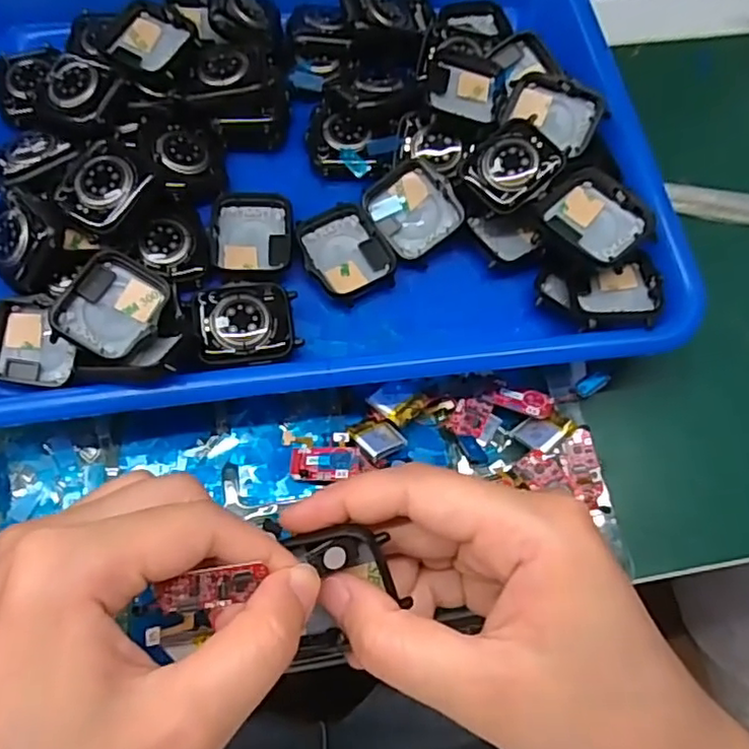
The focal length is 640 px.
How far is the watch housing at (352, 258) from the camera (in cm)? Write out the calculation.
Opposite edges: (316, 216), (363, 294)
Physical size ≈ 4.2 cm
Apparent size = √((363 − 316)² + (294 − 216)²) = 91 px
Depth = focal length × physical size ÷ apparent size = 640 × 4.2 ÷ 91 = 29.5 cm
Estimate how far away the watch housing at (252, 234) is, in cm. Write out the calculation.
Opposite edges: (211, 234), (293, 234)
Physical size ≈ 3.7 cm
Apparent size = 293 − 211 = 82 px
Depth = focal length × physical size ÷ apparent size = 640 × 3.7 ÷ 82 = 28.9 cm
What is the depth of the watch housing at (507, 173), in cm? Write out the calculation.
Opposite edges: (540, 133), (478, 204)
Physical size ≈ 4.3 cm
Apparent size = √((540 − 478)² + (204 − 133)²) = 94 px
Depth = focal length × physical size ÷ apparent size = 640 × 4.3 ÷ 94 = 29.3 cm
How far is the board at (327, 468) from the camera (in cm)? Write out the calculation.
Opposite edges: (290, 465), (365, 465)
Physical size ≈ 3.1 cm
Apparent size = 365 − 290 = 75 px
Depth = focal length × physical size ÷ apparent size = 640 × 3.1 ÷ 75 = 26.5 cm
